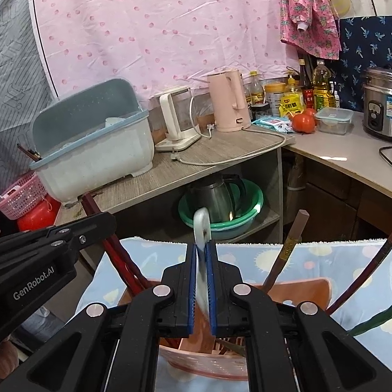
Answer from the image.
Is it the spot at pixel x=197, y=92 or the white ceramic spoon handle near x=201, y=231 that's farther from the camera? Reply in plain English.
Of the spot at pixel x=197, y=92 and the white ceramic spoon handle near x=201, y=231, the one sitting further away is the spot at pixel x=197, y=92.

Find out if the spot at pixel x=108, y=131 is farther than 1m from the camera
No

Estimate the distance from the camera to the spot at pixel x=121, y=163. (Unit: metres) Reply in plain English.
Looking through the camera, the spot at pixel x=121, y=163 is about 0.604m away.

